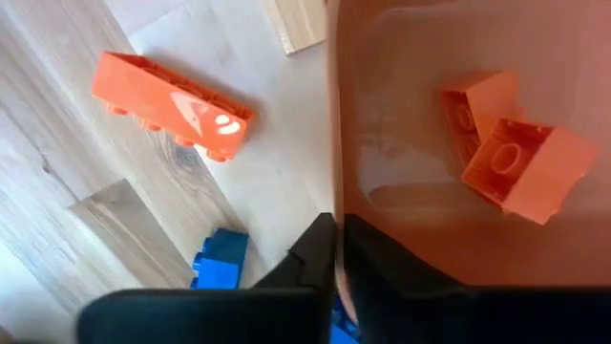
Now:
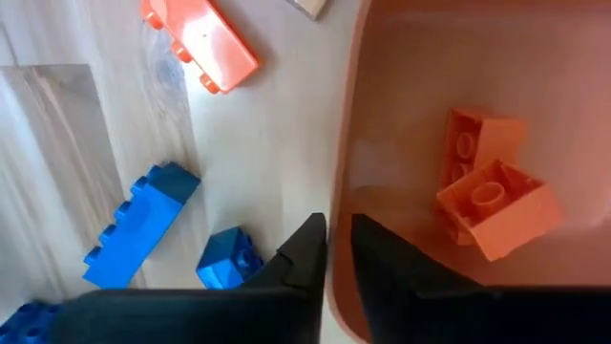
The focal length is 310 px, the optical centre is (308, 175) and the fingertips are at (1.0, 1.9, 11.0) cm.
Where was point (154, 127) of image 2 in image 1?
[193, 206]
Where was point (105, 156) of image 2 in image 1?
[167, 246]
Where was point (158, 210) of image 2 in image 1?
[222, 276]
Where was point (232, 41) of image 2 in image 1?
[218, 112]
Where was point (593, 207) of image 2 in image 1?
out of view
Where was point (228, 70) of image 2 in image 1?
[226, 137]
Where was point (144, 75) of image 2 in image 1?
[167, 167]
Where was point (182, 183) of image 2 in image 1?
[235, 244]
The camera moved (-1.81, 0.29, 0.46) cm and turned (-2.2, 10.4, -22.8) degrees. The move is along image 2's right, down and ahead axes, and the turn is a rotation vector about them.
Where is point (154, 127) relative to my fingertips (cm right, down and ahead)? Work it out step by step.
Same point in image 1: (193, 206)
Lens distortion: small
Corrected for the turn = (193, 206) rotated by (2.2, -10.4, 22.8) degrees = (124, 134)
Shift in x = 124 - 154 = -30 px
Pixels from centre = 124 - 308 = -184 px
Depth = (focal length · move right - pixels from centre · move ahead) / shift = (310 · (-1.81) - (-184) · 0.46) / (-30) = (-561.1 - (-84.64)) / (-30) = -476.46 / (-30) = 15.9 cm
Right of the camera = (x - centre x) · depth / focal length = (154 - 308) · 15.9 / 310 = -7.9 cm
Down from the camera = (y - centre y) · depth / focal length = (127 - 175) · 15.9 / 310 = -2.5 cm
From the fingertips = (right, down, depth) - fingertips = (-7.9, -2.5, 15.9) - (1.0, 1.9, 11.0) = (-8.9, -4.4, 4.9) cm
Is that point where the fingertips would close? no
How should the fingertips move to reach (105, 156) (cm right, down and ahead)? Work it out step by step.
Same point in image 1: (167, 246)
Lens distortion: small
Corrected for the turn = (167, 246) rotated by (2.2, -10.4, 22.8) degrees = (77, 163)
Shift in x = 77 - 105 = -28 px
Pixels from centre = 77 - 308 = -231 px
Depth = (focal length · move right - pixels from centre · move ahead) / shift = (310 · (-1.81) - (-231) · 0.46) / (-28) = (-561.1 - (-106.26)) / (-28) = -454.84 / (-28) = 16.2 cm
Right of the camera = (x - centre x) · depth / focal length = (105 - 308) · 16.2 / 310 = -10.6 cm
Down from the camera = (y - centre y) · depth / focal length = (156 - 175) · 16.2 / 310 = -1.0 cm
From the fingertips = (right, down, depth) - fingertips = (-10.6, -1.0, 16.2) - (1.0, 1.9, 11.0) = (-11.6, -2.9, 5.2) cm
Is that point where the fingertips would close? no
